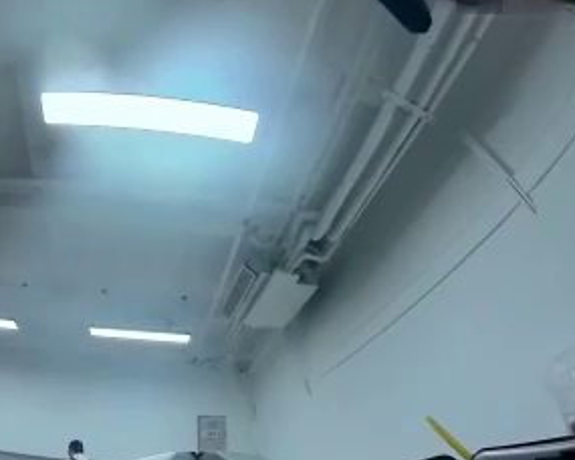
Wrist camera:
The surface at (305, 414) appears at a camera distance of 312 cm.
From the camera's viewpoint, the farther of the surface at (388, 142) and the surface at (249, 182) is the surface at (249, 182).
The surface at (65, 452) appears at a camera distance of 281 cm.
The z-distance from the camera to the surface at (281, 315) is 343 cm.
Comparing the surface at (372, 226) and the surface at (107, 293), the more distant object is the surface at (107, 293).
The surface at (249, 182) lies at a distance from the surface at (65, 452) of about 454 cm.
